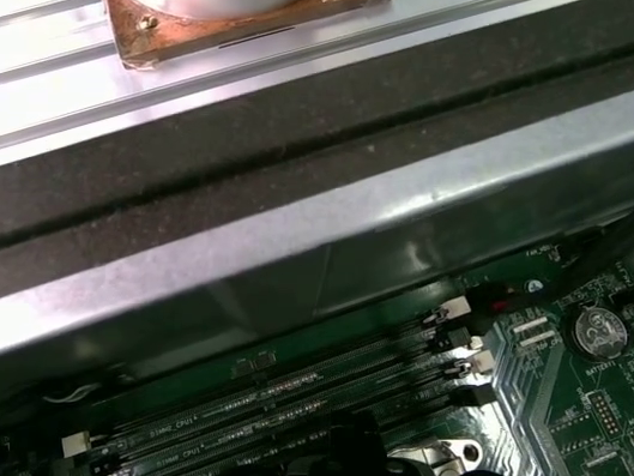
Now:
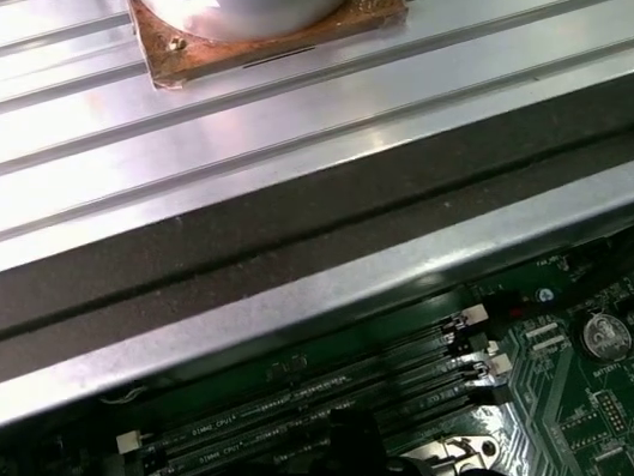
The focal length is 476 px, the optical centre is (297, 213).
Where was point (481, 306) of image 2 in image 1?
[463, 298]
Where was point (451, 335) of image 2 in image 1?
[431, 330]
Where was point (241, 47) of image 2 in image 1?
[216, 26]
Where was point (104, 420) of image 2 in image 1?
[51, 420]
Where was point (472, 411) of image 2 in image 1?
[453, 413]
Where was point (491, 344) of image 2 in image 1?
[475, 340]
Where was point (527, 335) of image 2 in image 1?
[515, 330]
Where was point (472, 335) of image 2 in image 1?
[453, 329]
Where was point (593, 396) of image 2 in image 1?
[586, 396]
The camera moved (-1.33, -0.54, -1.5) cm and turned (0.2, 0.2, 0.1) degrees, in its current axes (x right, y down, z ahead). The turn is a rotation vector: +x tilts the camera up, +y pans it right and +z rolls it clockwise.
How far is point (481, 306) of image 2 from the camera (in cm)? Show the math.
Match in image 1: (463, 298)
Lens distortion: small
Corrected for the turn = (463, 298) rotated by (-0.2, -0.2, -0.1) degrees = (461, 299)
Parallax in x = 461 - 481 = -20 px
Pixels from centre = 461 - 297 = 164 px
Depth = (focal length · move right - pixels from centre · move ahead) / parallax = (476 · (-1.33) - 164 · (-1.5)) / (-20) = (-633.08 - (-246)) / (-20) = -387.08 / (-20) = 19.4 cm
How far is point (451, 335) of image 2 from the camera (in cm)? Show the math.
Match in image 1: (431, 330)
Lens distortion: small
Corrected for the turn = (431, 330) rotated by (-0.2, -0.2, -0.1) degrees = (430, 331)
Parallax in x = 430 - 451 = -21 px
Pixels from centre = 430 - 297 = 133 px
Depth = (focal length · move right - pixels from centre · move ahead) / parallax = (476 · (-1.33) - 133 · (-1.5)) / (-21) = (-633.08 - (-199.5)) / (-21) = -433.58 / (-21) = 20.6 cm
